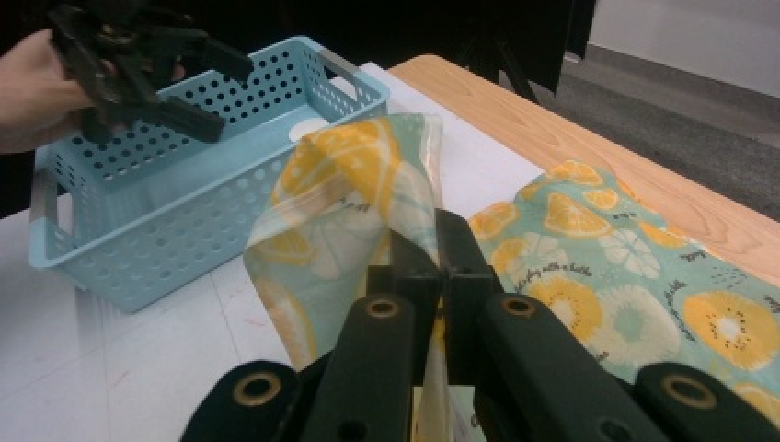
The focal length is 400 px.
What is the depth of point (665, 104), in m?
1.40
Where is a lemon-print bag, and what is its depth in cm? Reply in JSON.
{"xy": [653, 302], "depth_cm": 23.1}
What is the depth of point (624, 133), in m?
1.33
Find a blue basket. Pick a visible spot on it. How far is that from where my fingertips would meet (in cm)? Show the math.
Where the fingertips would meet: pixel (420, 251), depth ≈ 11.2 cm
Blue basket: pixel (172, 205), depth ≈ 28.6 cm
Forward = object depth − fingertip depth = 28.6 − 11.2 = 17.4 cm
Right of the fingertips ≈ -16.5 cm
Down from the fingertips ≈ -2.0 cm
Total distance = √(forward² + right² + down²) = √(17.4² + (-16.5)² + (-2.0)²) = 24.1 cm
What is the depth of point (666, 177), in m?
0.36
